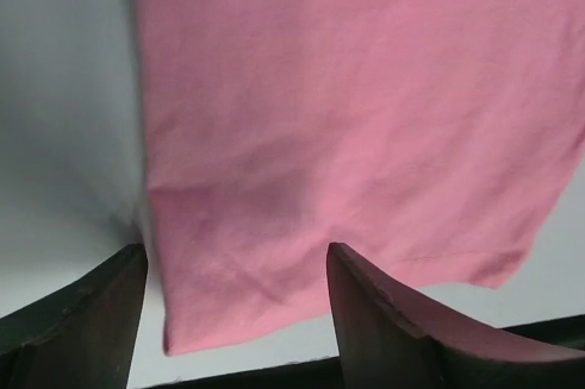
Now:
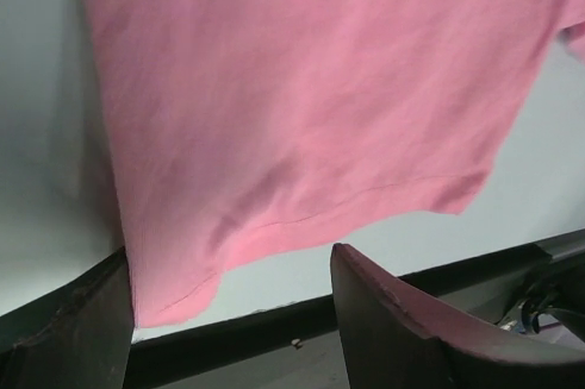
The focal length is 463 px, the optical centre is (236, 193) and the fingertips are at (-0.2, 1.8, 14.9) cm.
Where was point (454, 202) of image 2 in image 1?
[492, 277]
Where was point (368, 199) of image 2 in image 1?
[401, 269]
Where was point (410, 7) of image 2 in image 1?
[444, 106]
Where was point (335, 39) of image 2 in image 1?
[368, 134]
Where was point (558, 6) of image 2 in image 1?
out of view
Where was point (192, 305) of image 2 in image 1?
[219, 338]
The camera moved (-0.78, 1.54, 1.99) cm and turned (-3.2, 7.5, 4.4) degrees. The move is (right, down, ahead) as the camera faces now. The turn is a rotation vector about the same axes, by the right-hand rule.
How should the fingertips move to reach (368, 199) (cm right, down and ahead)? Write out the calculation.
Same point in image 1: (401, 269)
Lens distortion: small
Without the rotation = (401, 269) rotated by (3.2, -7.5, -4.4) degrees = (339, 230)
Parallax in y = 230 - 199 = 31 px
Pixels from centre = 230 - 193 = 37 px
Depth = (focal length * move down - pixels from centre * move ahead) / parallax = (463 * 1.54 - 37 * 1.99) / 31 = (713.02 - 73.63) / 31 = 639.39 / 31 = 20.6 cm
Right of the camera = (x - centre x) * depth / focal length = (368 - 236) * 20.6 / 463 = 5.9 cm
Down from the camera = (y - centre y) * depth / focal length = (199 - 193) * 20.6 / 463 = 0.3 cm
From the fingertips = (right, down, depth) - fingertips = (5.9, 0.3, 20.6) - (-0.2, 1.8, 14.9) = (6.1, -1.5, 5.7) cm
Between the fingers? no
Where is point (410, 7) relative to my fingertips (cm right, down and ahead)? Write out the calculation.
Same point in image 1: (444, 106)
Lens distortion: small
Without the rotation = (444, 106) rotated by (3.2, -7.5, -4.4) degrees = (369, 71)
Parallax in y = 71 - 7 = 64 px
Pixels from centre = 71 - 193 = -122 px
Depth = (focal length * move down - pixels from centre * move ahead) / parallax = (463 * 1.54 - (-122) * 1.99) / 64 = (713.02 - (-242.78)) / 64 = 955.8 / 64 = 14.9 cm
Right of the camera = (x - centre x) * depth / focal length = (410 - 236) * 14.9 / 463 = 5.6 cm
Down from the camera = (y - centre y) * depth / focal length = (7 - 193) * 14.9 / 463 = -6.0 cm
From the fingertips = (right, down, depth) - fingertips = (5.6, -6.0, 14.9) - (-0.2, 1.8, 14.9) = (5.8, -7.8, 0.0) cm
Between the fingers? no
